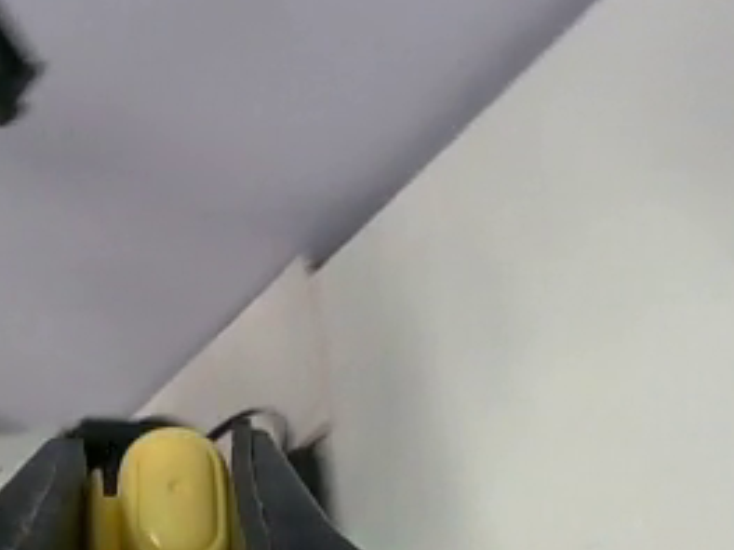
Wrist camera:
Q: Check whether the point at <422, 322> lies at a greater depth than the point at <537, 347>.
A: yes
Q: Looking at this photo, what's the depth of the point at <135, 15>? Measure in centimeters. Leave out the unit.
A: 68.4
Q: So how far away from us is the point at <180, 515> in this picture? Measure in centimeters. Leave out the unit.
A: 13.4
